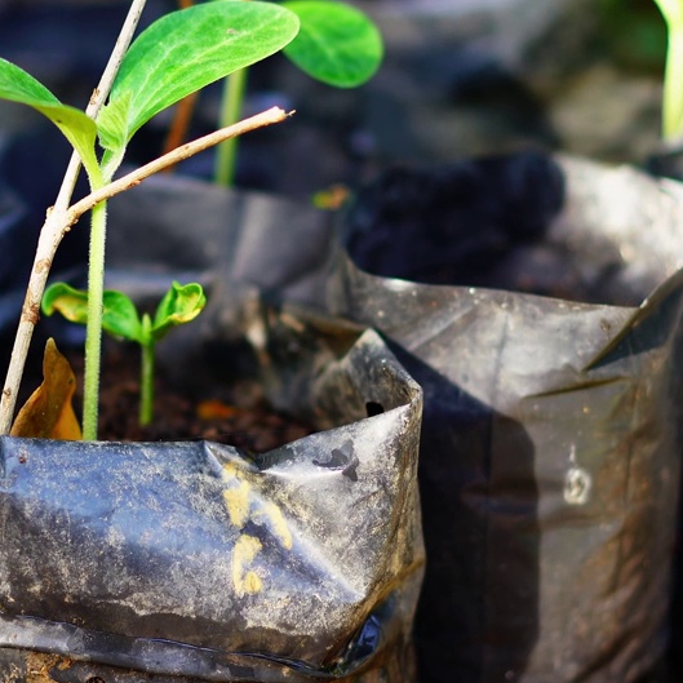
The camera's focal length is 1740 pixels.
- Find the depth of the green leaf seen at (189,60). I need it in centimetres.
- ~32.3 cm
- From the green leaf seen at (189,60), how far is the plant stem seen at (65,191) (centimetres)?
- ~3.4 cm
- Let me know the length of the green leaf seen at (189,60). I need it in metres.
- ~0.040 m
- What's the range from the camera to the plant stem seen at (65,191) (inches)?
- ~12.7 in
